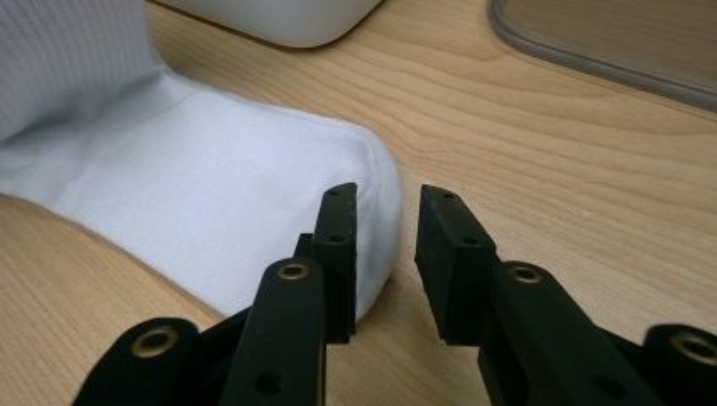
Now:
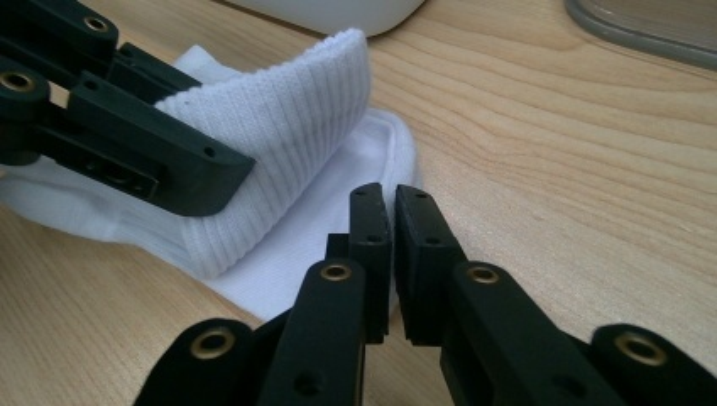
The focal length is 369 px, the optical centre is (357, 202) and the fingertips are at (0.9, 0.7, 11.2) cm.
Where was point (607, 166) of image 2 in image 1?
[514, 160]
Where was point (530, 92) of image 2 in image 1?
[454, 96]
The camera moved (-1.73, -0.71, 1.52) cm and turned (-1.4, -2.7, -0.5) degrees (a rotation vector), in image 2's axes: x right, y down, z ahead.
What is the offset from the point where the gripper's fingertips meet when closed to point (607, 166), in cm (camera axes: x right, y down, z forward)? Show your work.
Same point in image 1: (514, 160)
Lens distortion: small
With the camera's turn undone = (514, 160) rotated by (1.4, 2.7, 0.5) degrees = (536, 151)
Disparity in x = 536 - 607 = -71 px
Pixels from centre = 536 - 357 = 179 px
Depth = (focal length × move right - pixels from centre × move ahead) / disparity = (369 × (-1.73) - 179 × 1.52) / (-71) = (-638.37 - 272.08) / (-71) = -910.45 / (-71) = 12.8 cm
Right of the camera = (x - centre x) × depth / focal length = (607 - 357) × 12.8 / 369 = 8.7 cm
Down from the camera = (y - centre y) × depth / focal length = (166 - 202) × 12.8 / 369 = -1.2 cm
Offset = (right, down, depth) - fingertips = (8.7, -1.2, 12.8) - (0.9, 0.7, 11.2) = (7.8, -1.9, 1.6) cm
If I closed now, would that point be between the fingertips? no
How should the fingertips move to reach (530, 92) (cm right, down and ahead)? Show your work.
Same point in image 1: (454, 96)
Lens distortion: small
With the camera's turn undone = (454, 96) rotated by (1.4, 2.7, 0.5) degrees = (475, 86)
Disparity in x = 475 - 530 = -55 px
Pixels from centre = 475 - 357 = 118 px
Depth = (focal length × move right - pixels from centre × move ahead) / disparity = (369 × (-1.73) - 118 × 1.52) / (-55) = (-638.37 - 179.36) / (-55) = -817.73 / (-55) = 14.9 cm
Right of the camera = (x - centre x) × depth / focal length = (530 - 357) × 14.9 / 369 = 7.0 cm
Down from the camera = (y - centre y) × depth / focal length = (92 - 202) × 14.9 / 369 = -4.4 cm
Offset = (right, down, depth) - fingertips = (7.0, -4.4, 14.9) - (0.9, 0.7, 11.2) = (6.1, -5.1, 3.7) cm
If I closed now, would that point be between the fingertips? no
